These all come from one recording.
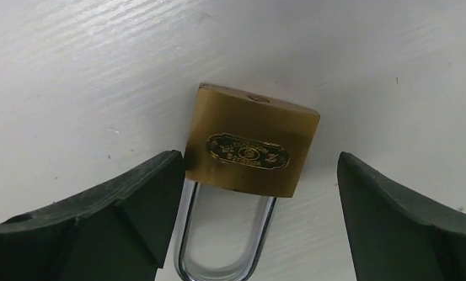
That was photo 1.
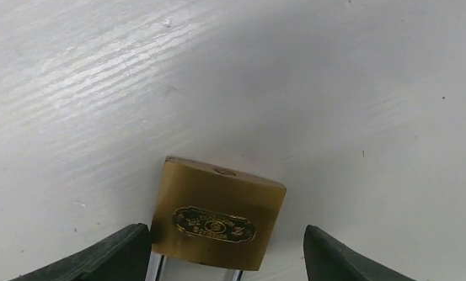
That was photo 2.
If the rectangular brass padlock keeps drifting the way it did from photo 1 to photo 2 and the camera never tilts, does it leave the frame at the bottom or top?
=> Bottom
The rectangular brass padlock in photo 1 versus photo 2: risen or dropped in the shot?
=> Risen
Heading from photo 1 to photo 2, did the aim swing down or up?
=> Up
